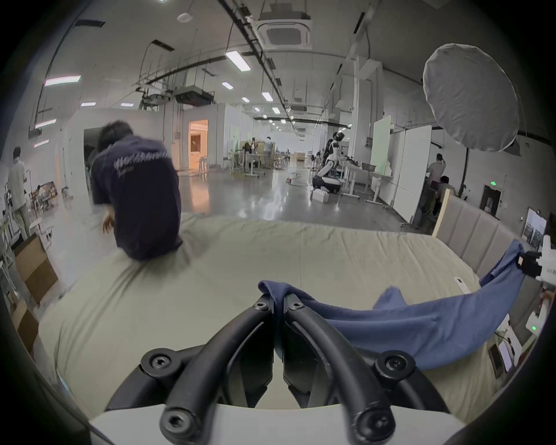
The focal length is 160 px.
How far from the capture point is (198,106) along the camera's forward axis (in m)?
5.374

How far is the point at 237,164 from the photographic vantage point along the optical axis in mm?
6364

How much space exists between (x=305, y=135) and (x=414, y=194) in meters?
5.246

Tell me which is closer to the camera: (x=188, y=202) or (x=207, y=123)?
(x=188, y=202)

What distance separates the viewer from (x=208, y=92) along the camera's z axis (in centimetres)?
515.6

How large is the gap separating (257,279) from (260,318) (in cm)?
46.5

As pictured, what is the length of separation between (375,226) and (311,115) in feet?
19.920

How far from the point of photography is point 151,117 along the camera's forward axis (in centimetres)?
459.1

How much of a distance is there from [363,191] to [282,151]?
3.725 m

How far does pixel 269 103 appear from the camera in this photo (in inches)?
236.06

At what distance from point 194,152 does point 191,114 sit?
1.778 metres

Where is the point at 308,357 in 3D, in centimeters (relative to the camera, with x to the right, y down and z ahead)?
(1.5, 6.6, 6.3)

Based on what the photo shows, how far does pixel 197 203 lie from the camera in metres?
2.783

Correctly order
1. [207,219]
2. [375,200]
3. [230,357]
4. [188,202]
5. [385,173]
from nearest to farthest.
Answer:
[230,357]
[207,219]
[188,202]
[385,173]
[375,200]

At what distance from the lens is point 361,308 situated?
16.20 inches

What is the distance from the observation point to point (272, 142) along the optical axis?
19.998 feet

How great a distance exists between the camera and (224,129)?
5.802m

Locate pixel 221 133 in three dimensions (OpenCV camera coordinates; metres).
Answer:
(-2.323, -3.670, 5.899)

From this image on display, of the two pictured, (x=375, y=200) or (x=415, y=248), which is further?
(x=375, y=200)

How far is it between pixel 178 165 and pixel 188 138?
4.208 ft

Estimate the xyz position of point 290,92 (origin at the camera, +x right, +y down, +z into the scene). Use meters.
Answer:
(0.537, -5.654, 5.692)

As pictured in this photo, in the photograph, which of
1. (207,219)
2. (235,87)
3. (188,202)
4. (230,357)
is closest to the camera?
(230,357)

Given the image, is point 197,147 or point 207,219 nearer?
point 207,219
